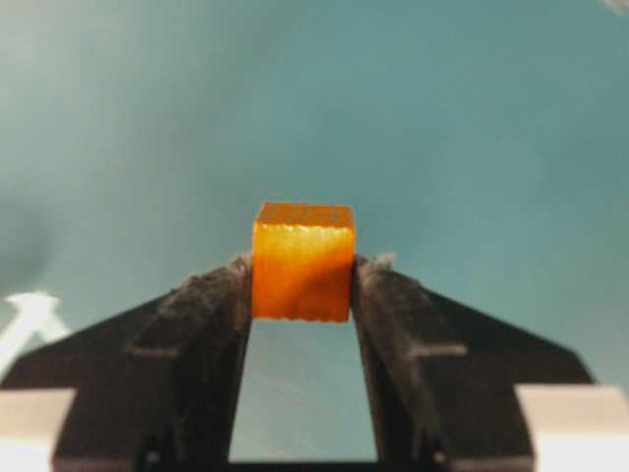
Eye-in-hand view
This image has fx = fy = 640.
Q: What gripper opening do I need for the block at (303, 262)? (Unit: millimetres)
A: approx. 23mm
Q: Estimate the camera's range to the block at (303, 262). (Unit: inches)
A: approx. 6in
